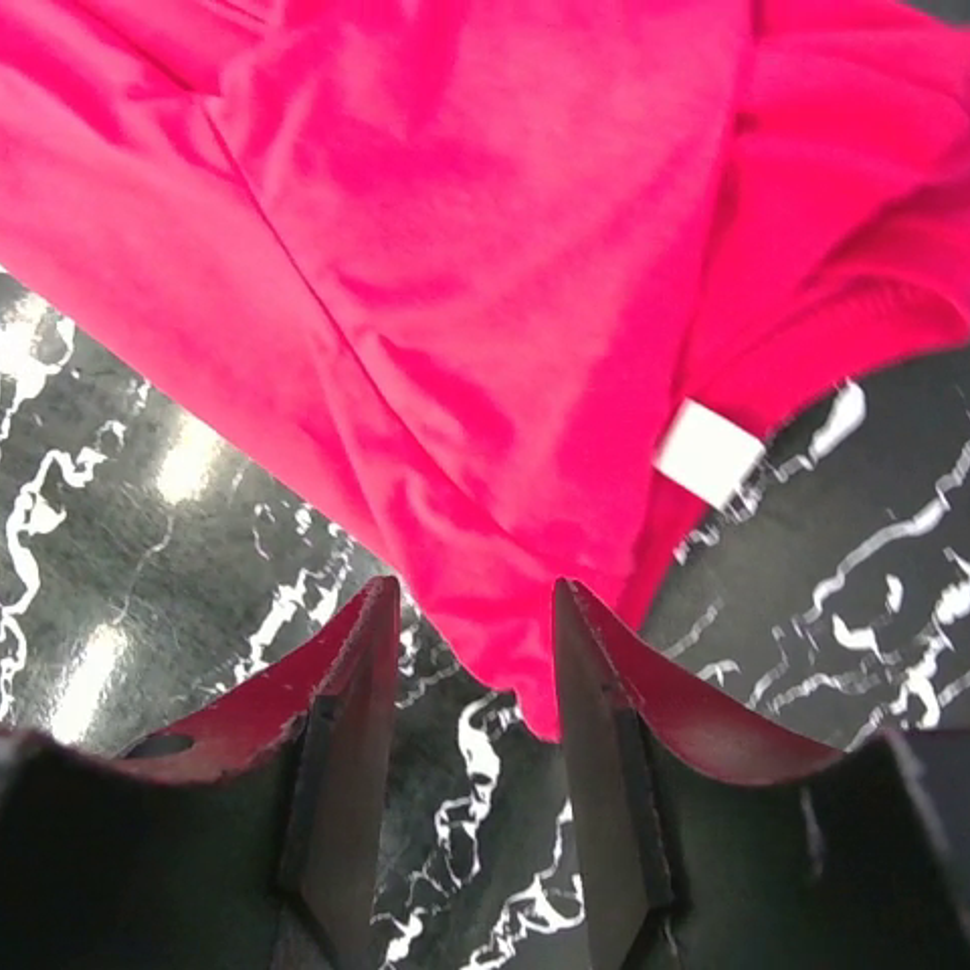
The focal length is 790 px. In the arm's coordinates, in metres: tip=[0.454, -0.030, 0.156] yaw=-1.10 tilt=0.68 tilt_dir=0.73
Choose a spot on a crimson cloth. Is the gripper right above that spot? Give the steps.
Crimson cloth: at (437, 247)
Where the gripper would land: (550, 475)
Gap right in the picture ≈ -0.040 m
Gap up in the picture ≈ 0.074 m
Picture right, in the arm's axes = (cos(yaw), sin(yaw)) = (cos(-1.10), sin(-1.10)) = (0.454, -0.891)
Picture up, in the arm's axes = (-sin(yaw), cos(yaw)) = (0.891, 0.454)
Move = gap right × picture right + gap up × picture up = -0.040 × (0.454, -0.891) + 0.074 × (0.891, 0.454) = (0.048, 0.069) m
New position = tip + move = (0.454, -0.030) + (0.048, 0.069) = (0.502, 0.039) m
Distance to move = √(0.048² + 0.069²) = 0.084 m
Lined up (within 0.02 m)? 0.084 ≥ 0.02, so no
